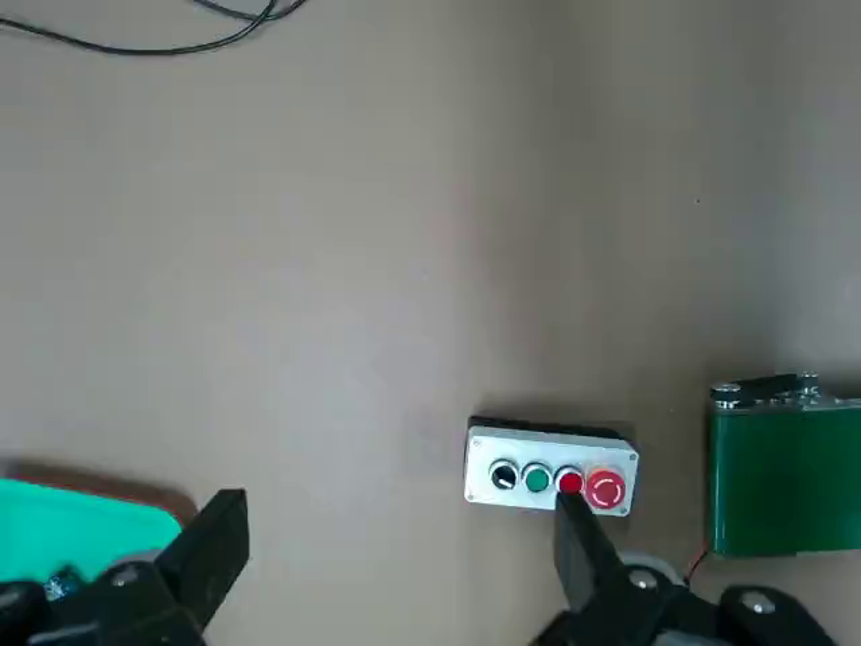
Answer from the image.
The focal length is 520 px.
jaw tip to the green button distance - 39.0 cm.
